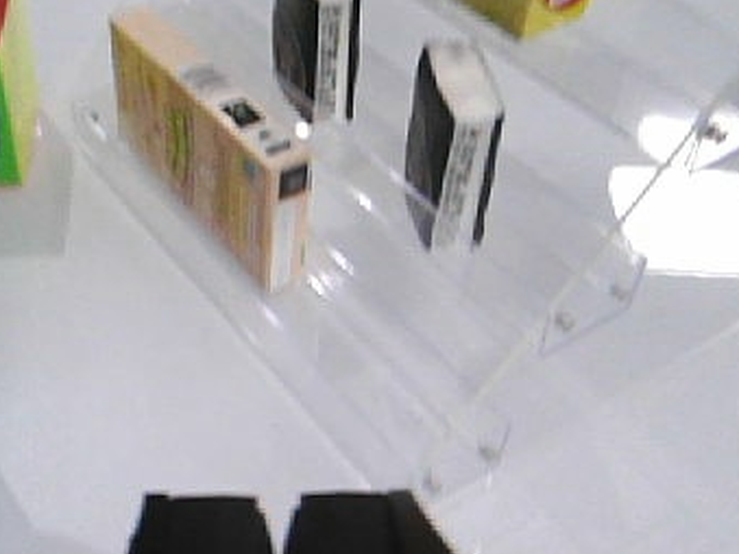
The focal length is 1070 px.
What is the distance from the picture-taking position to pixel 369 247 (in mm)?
570

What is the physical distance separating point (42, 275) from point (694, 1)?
0.502 m

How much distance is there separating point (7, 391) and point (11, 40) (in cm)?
19.5

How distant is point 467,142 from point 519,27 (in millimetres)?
65

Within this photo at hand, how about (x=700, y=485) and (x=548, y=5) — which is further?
(x=700, y=485)

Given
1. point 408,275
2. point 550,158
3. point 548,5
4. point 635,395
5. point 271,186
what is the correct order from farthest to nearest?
1. point 550,158
2. point 408,275
3. point 635,395
4. point 271,186
5. point 548,5

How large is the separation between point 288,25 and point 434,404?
7.45 inches

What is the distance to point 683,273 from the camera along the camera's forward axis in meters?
0.583

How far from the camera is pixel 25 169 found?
58.3 centimetres

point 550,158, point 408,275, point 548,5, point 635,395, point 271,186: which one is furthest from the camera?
point 550,158

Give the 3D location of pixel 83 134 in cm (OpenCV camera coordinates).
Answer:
(-16.6, -8.3, 61.1)

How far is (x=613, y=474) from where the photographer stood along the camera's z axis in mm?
485

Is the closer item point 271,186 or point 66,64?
point 271,186

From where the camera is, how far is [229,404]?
48.7 centimetres

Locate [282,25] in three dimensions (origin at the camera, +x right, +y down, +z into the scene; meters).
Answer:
(-0.041, -0.119, 0.507)

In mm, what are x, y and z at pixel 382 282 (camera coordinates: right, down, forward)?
(7, 3, 553)

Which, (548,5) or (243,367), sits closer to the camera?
(548,5)

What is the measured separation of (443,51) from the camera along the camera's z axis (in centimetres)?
43.8

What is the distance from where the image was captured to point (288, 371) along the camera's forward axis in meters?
0.504

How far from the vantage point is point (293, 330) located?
523 millimetres

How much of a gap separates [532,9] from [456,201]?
8.4cm

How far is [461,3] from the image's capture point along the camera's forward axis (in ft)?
1.559

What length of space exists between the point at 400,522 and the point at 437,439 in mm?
382
